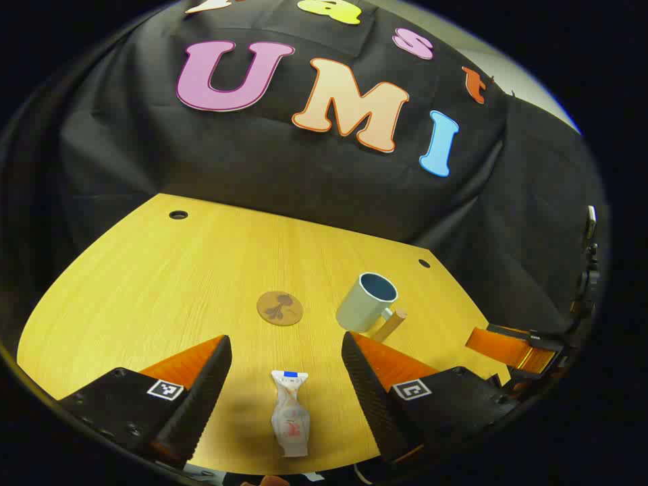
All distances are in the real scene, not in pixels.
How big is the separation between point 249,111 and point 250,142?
0.357 feet

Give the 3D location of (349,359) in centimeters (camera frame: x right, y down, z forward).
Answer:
(2.1, 8.8, 12.5)

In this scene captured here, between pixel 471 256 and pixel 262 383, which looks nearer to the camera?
pixel 262 383

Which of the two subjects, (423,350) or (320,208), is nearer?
(423,350)

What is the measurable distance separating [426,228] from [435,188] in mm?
190

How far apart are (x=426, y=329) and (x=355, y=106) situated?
2.251 ft

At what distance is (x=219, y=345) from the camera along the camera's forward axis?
0.110m

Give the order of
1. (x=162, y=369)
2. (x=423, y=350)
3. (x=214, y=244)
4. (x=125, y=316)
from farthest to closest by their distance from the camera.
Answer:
(x=214, y=244)
(x=423, y=350)
(x=125, y=316)
(x=162, y=369)

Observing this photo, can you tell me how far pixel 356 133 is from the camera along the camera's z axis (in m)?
0.566

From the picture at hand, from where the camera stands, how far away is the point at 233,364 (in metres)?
0.223

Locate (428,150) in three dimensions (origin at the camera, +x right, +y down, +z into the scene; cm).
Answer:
(37.5, -35.5, 61.9)

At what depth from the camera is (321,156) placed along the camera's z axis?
589 millimetres

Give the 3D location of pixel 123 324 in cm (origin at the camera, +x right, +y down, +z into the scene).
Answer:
(-27.4, 13.1, 18.2)

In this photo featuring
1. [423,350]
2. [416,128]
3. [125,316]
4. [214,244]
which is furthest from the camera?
[416,128]

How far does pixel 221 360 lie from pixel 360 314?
0.258 metres

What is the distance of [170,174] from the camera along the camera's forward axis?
1.653 ft

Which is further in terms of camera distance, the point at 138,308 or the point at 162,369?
the point at 138,308

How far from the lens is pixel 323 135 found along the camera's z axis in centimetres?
55.3

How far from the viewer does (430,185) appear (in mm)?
692

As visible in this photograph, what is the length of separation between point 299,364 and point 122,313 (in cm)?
28.0

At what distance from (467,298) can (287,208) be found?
71.7 centimetres

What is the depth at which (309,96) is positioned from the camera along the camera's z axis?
0.474m

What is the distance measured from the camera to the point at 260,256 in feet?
1.495
